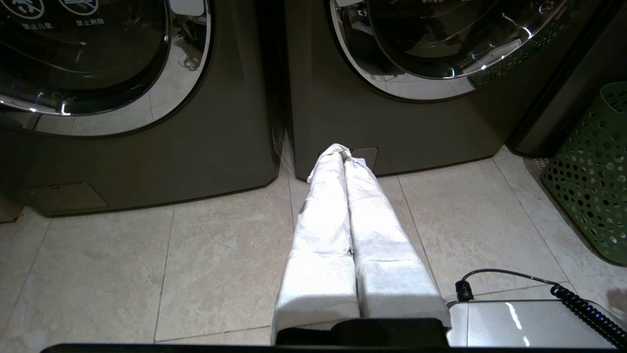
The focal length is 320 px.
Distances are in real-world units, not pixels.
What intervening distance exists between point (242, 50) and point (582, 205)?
97.0 cm

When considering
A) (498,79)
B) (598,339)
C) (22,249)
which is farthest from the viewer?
(22,249)

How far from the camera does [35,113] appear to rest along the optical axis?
617mm

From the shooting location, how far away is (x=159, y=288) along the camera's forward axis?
83.1 cm

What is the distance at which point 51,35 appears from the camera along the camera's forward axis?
52.8 centimetres

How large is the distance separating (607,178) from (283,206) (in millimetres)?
849

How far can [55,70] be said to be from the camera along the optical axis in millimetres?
576

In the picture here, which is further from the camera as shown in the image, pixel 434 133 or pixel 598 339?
pixel 434 133

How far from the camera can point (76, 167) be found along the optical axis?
2.515 feet

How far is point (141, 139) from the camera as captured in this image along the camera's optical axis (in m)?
0.737

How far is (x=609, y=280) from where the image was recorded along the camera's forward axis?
2.692ft

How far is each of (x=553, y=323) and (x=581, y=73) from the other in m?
0.671

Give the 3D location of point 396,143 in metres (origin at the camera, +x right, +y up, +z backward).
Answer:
(0.239, 0.109, -0.907)

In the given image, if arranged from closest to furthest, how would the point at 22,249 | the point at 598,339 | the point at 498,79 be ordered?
1. the point at 598,339
2. the point at 498,79
3. the point at 22,249

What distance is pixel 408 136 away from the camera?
88.8 cm

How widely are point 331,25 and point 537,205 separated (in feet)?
2.737

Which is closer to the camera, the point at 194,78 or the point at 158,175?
the point at 194,78

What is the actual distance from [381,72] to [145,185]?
67.9 centimetres

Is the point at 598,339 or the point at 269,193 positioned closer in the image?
the point at 598,339

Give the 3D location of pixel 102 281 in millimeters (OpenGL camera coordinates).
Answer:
(-560, -265, -844)

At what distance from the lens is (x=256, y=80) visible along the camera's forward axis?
2.315 feet

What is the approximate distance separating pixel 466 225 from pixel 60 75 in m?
1.029

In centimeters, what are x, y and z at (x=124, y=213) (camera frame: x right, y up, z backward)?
(-57.2, -9.5, -96.8)
